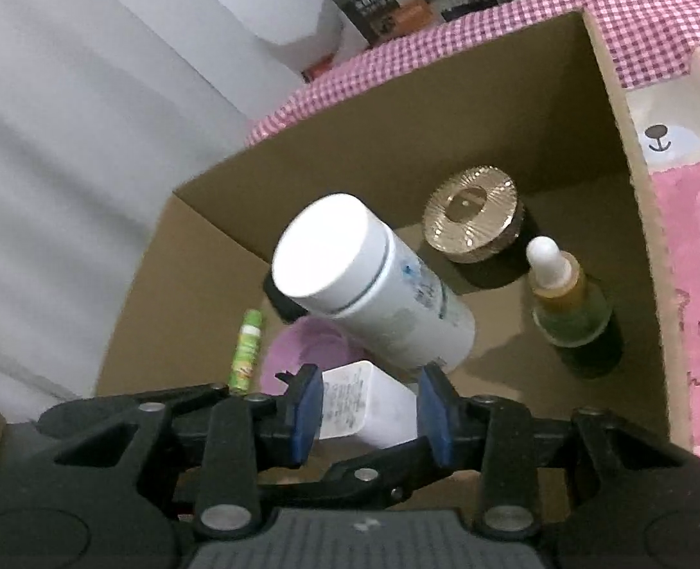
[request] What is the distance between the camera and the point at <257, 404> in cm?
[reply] 10.0 cm
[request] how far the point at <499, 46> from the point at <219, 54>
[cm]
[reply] 142.5 cm
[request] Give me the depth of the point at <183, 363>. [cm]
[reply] 34.2 cm
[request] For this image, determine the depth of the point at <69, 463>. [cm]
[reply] 6.8 cm
